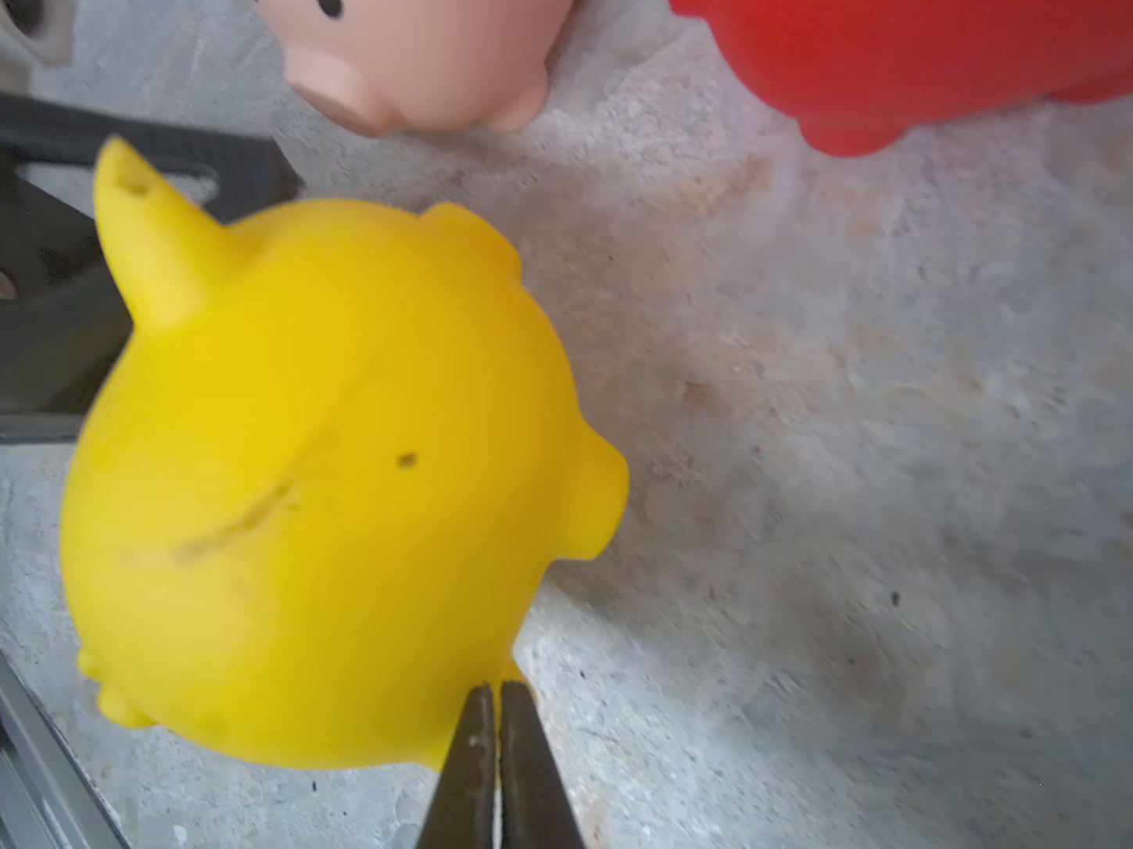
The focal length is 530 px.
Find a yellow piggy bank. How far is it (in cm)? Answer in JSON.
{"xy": [344, 466], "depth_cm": 8.1}
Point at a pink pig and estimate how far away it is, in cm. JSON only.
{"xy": [412, 6], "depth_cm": 14.0}
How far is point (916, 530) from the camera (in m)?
0.13
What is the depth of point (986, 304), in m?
0.13
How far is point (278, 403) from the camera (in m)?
0.08
